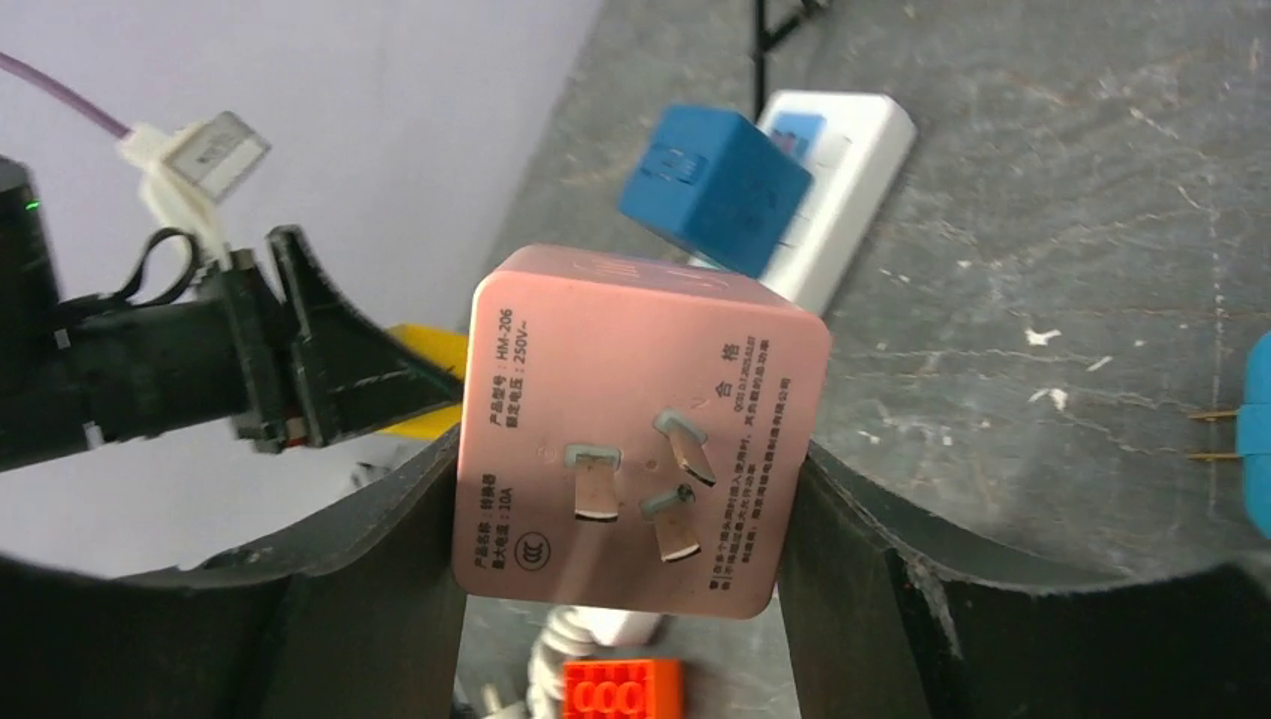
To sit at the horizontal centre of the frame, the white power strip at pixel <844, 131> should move left.
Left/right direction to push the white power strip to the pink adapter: left.
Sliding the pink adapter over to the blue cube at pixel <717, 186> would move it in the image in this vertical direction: up.
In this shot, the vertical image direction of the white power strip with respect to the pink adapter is up.
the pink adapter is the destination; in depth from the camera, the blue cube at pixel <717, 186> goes closer
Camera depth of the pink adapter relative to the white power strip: closer.
